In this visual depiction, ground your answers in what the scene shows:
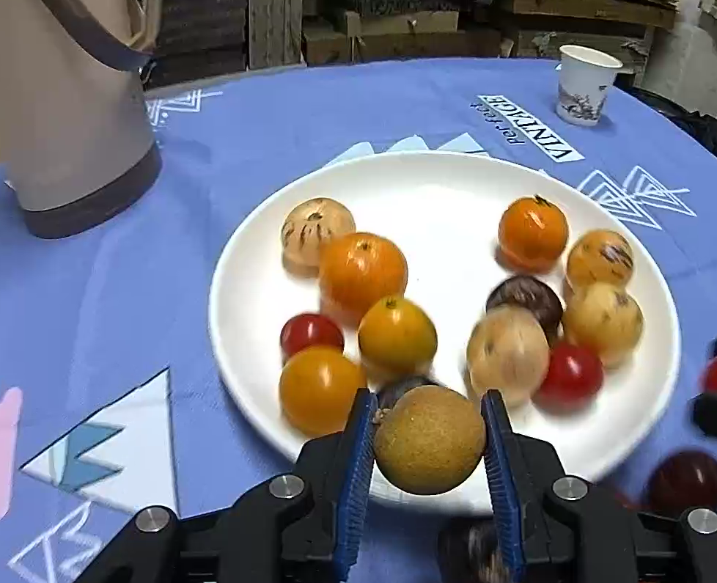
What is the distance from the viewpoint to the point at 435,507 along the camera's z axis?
149mm

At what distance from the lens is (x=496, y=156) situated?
0.396 metres

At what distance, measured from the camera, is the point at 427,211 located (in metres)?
0.316

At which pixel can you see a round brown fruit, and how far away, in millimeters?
[429, 441], 100 millimeters

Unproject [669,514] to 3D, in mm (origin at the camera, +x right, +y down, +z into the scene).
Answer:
(129, 98, 142)

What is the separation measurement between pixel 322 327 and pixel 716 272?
1.005 ft

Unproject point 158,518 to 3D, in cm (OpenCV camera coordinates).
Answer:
(-3.8, 4.1, 7.0)

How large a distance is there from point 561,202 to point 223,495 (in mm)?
280

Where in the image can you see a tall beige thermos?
[55,31]

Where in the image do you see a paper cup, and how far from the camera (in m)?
[586, 86], 0.418 m

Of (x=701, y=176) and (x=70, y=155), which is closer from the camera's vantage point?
(x=70, y=155)

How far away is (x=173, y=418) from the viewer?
21.9cm

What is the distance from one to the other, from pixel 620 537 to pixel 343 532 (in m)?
0.049

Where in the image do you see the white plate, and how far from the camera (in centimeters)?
(429, 185), 32.3 centimeters

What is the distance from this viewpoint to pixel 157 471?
0.197 metres

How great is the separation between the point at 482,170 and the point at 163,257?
0.243 metres

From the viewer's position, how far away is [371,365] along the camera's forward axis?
20.6 centimetres

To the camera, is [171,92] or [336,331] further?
[171,92]

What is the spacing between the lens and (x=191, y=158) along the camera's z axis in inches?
16.21

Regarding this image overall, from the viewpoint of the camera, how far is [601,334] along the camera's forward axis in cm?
19.2
